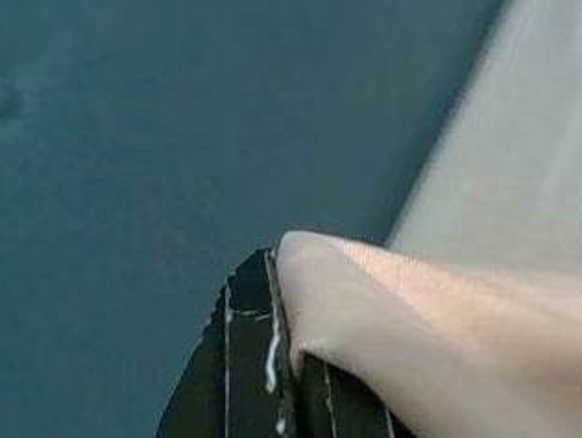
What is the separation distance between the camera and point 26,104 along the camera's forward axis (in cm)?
33.4

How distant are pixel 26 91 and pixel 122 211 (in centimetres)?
7.8

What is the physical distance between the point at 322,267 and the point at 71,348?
295 mm

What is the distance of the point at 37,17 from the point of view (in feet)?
1.093

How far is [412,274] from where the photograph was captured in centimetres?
9.9

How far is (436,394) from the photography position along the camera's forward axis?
7.6 cm

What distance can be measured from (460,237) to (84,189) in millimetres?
270

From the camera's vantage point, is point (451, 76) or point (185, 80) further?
point (451, 76)

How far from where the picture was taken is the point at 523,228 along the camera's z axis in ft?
1.653

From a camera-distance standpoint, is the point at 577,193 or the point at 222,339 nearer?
the point at 222,339

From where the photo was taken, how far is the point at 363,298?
86mm

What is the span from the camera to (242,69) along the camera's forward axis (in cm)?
42.5

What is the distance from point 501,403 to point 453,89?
1.757 feet

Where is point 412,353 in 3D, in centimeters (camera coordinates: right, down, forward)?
(1.2, 1.3, 7.8)

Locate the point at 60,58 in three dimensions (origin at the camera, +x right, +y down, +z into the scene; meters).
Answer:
(-0.110, -0.076, 0.344)

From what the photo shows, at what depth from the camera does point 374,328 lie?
80 millimetres

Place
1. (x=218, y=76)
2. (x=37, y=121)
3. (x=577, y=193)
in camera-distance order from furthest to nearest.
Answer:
1. (x=577, y=193)
2. (x=218, y=76)
3. (x=37, y=121)

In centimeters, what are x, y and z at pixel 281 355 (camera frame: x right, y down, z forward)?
(-0.1, 1.4, 8.1)

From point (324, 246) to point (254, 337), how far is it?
0.022m

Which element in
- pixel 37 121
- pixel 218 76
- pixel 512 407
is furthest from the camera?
pixel 218 76

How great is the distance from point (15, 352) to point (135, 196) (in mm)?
94

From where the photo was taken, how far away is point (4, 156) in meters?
0.329
